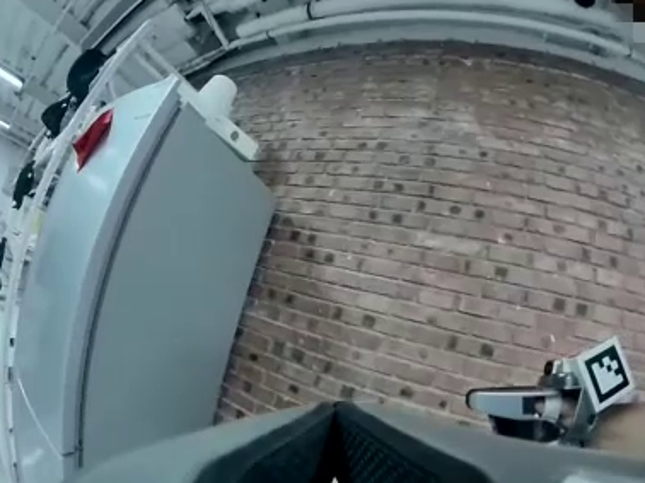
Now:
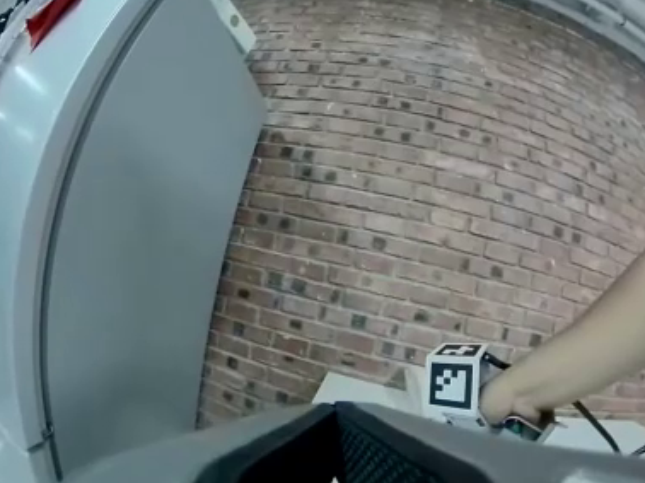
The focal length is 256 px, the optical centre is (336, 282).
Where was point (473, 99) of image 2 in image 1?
[466, 173]
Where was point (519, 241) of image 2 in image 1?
[512, 318]
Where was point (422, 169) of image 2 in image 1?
[411, 250]
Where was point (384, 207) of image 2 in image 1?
[375, 287]
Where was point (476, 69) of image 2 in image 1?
[471, 139]
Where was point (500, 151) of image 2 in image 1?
[494, 224]
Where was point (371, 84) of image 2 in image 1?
[368, 169]
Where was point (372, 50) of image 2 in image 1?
[371, 134]
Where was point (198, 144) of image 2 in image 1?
[209, 242]
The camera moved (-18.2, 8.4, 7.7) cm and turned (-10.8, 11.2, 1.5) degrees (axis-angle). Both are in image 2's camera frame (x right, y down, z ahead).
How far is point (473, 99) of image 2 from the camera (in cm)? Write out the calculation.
Same point in image 1: (466, 173)
Lens distortion: too large to triangulate
Estimated depth: about 70.3 cm
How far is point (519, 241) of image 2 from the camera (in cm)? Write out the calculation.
Same point in image 1: (512, 318)
Lens distortion: too large to triangulate
Estimated depth: about 68.7 cm
